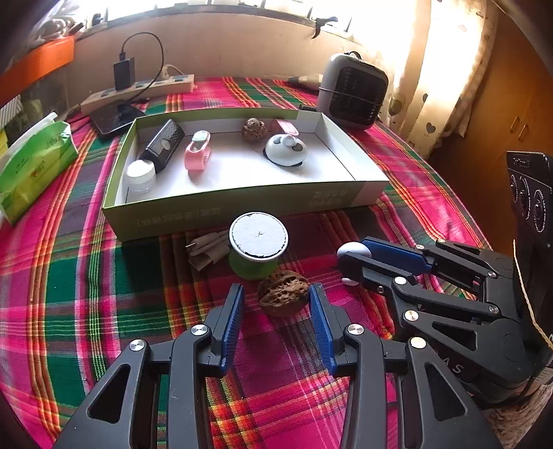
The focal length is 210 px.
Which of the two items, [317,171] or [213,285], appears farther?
[317,171]

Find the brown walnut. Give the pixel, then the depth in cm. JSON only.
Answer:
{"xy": [283, 293], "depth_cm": 11.5}

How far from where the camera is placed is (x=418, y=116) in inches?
25.64

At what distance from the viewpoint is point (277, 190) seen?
0.144 metres

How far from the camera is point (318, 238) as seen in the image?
0.169 m

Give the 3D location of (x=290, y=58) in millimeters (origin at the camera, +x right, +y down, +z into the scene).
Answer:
(42, -510, 458)

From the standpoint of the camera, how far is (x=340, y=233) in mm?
178

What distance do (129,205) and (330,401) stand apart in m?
0.170

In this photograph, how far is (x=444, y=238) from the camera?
0.209 metres

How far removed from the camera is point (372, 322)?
0.437ft

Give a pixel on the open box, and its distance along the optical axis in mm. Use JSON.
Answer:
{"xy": [242, 204], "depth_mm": 144}

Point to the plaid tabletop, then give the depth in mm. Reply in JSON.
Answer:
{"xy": [104, 276], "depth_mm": 111}

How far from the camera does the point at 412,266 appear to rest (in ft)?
0.420

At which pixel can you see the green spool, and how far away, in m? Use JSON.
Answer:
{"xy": [258, 247], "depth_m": 0.116}

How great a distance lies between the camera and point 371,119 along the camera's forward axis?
31.6 centimetres

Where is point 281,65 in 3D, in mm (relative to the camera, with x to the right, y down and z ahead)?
(14, -488, 471)

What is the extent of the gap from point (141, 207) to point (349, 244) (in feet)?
0.467

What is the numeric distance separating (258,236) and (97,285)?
0.119 m

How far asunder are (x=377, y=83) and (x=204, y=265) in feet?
1.227

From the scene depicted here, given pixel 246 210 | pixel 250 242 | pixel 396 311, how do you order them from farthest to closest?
1. pixel 246 210
2. pixel 250 242
3. pixel 396 311
